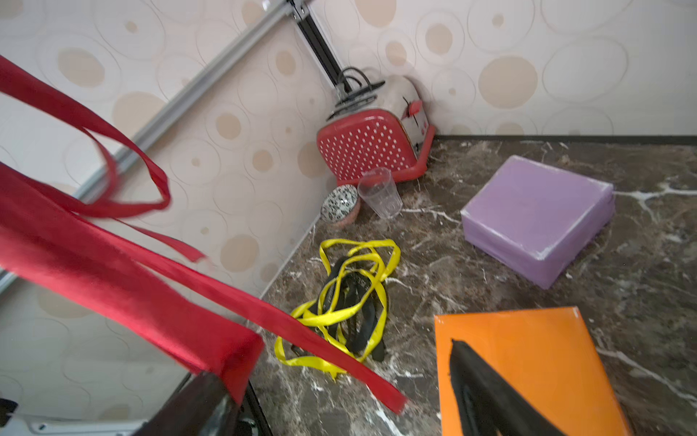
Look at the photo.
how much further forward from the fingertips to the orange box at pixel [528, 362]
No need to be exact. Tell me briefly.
Roughly 9 cm ahead of the tips.
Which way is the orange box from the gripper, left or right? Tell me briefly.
Right!
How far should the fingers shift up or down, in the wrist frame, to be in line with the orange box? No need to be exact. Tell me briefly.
About 13 cm down.
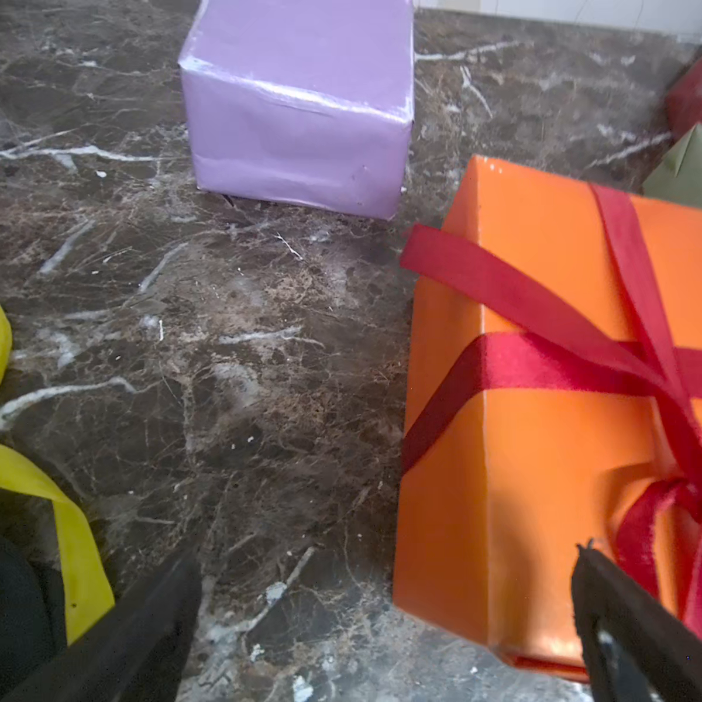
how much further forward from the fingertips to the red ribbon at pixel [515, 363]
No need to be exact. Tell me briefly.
Roughly 5 cm ahead of the tips.
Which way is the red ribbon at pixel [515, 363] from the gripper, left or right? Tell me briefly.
Right!
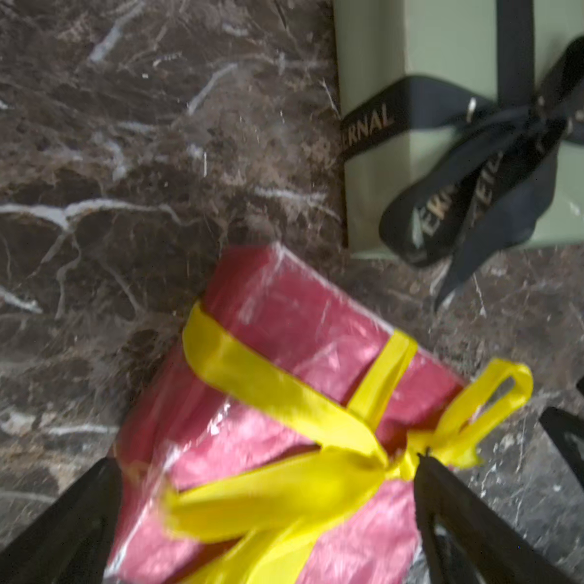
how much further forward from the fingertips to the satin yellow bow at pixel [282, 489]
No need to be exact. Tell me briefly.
Roughly 2 cm ahead of the tips.
